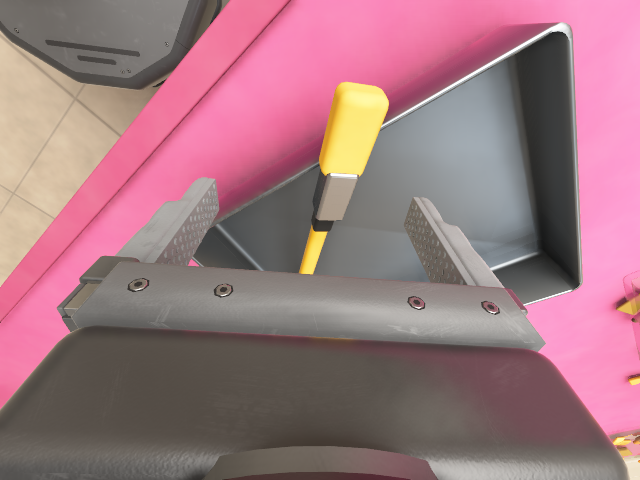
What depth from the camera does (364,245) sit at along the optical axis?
308mm

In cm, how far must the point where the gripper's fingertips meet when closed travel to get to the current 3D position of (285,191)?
11.4

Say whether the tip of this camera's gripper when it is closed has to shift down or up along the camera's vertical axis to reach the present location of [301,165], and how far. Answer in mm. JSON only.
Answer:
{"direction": "up", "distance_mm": 33}

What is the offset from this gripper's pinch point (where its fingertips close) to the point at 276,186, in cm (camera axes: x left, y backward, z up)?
(2.9, -4.2, 1.8)

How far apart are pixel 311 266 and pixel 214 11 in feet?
2.27

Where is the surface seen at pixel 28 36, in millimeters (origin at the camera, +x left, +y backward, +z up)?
(626, -596, 437)

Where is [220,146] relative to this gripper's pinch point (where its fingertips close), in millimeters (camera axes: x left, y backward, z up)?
(86, -85, 62)

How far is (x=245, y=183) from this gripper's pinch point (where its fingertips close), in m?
0.12

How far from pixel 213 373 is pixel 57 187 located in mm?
1473

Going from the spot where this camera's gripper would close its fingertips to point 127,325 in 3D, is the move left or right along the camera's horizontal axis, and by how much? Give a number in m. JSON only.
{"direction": "left", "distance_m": 0.040}

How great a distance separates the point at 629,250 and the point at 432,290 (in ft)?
1.31

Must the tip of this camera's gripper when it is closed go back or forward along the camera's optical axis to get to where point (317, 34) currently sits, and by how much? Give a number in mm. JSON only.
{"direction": "forward", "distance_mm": 36}

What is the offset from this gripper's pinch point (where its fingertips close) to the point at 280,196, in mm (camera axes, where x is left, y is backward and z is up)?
(36, -110, 21)

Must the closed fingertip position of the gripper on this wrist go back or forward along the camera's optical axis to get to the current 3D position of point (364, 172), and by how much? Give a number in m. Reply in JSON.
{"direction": "forward", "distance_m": 0.095}

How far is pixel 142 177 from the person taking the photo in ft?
0.87

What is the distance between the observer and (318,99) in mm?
224

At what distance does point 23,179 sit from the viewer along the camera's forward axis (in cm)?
107.5

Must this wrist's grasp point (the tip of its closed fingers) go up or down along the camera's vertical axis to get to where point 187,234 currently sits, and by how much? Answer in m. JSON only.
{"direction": "down", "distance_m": 0.019}

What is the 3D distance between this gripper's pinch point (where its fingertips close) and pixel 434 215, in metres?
0.07

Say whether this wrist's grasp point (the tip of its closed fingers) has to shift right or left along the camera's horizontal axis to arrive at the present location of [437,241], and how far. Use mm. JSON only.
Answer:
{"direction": "right", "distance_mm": 56}
